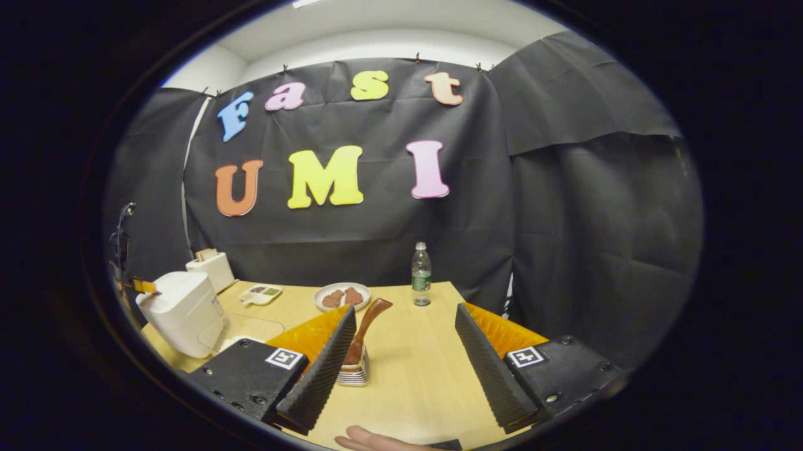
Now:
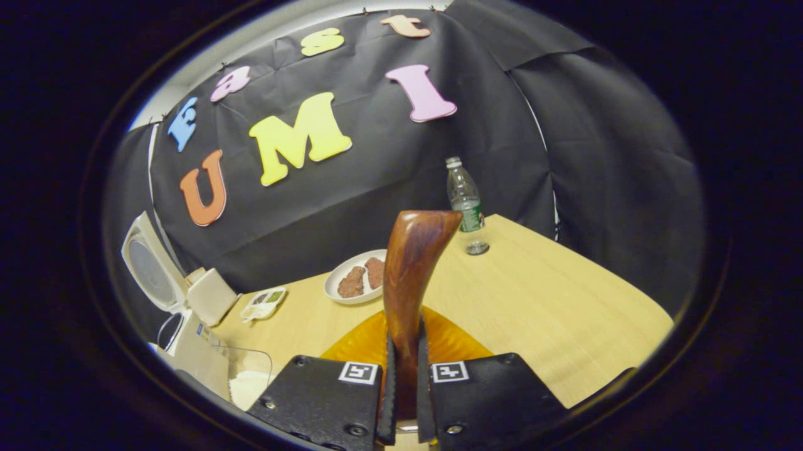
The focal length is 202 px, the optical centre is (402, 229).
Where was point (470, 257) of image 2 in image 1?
[415, 306]
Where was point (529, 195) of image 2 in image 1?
[488, 271]
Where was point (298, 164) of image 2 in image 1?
[320, 201]
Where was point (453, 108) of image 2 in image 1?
[446, 191]
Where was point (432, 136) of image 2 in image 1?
[423, 211]
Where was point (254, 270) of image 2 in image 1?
[257, 266]
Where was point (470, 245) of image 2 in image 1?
[418, 298]
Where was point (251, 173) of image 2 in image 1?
[282, 193]
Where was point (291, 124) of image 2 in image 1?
[323, 165]
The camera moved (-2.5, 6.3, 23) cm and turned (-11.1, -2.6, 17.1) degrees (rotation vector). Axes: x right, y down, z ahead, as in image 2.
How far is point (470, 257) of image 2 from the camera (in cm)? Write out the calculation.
Match in image 1: (415, 306)
Lens distortion: too large to triangulate
Depth ~ 40.8 cm
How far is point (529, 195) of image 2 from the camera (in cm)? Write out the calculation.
Match in image 1: (488, 271)
Lens distortion: too large to triangulate
Depth ~ 69.6 cm
